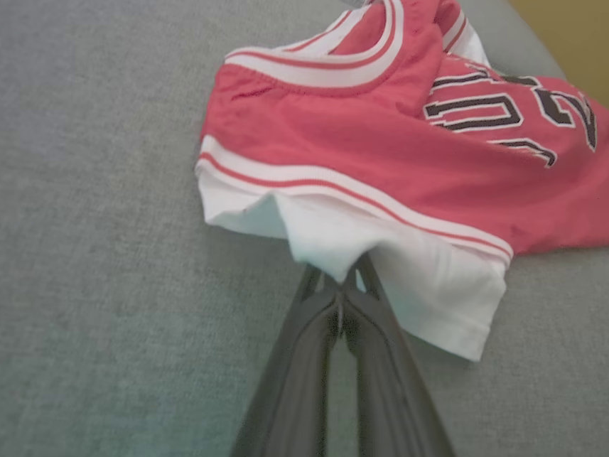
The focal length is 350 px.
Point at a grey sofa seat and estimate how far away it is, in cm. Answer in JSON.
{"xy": [84, 310], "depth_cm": 10.8}
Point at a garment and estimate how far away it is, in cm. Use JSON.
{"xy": [438, 163], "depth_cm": 18.8}
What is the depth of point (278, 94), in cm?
18.0
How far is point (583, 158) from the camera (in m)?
0.242
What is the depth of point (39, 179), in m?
0.121
